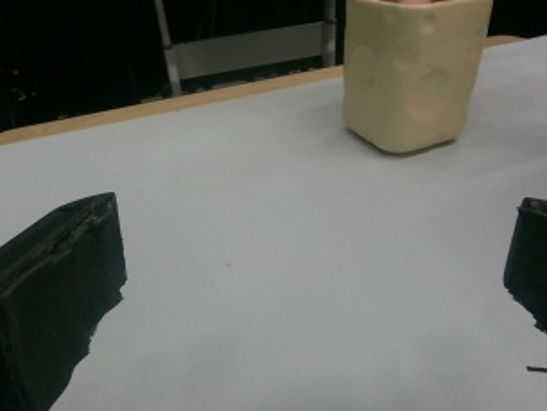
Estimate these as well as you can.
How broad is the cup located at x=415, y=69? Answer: Around 9.7 cm, I'd say.
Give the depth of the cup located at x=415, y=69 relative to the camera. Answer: The camera is 26.5 cm from the cup located at x=415, y=69.
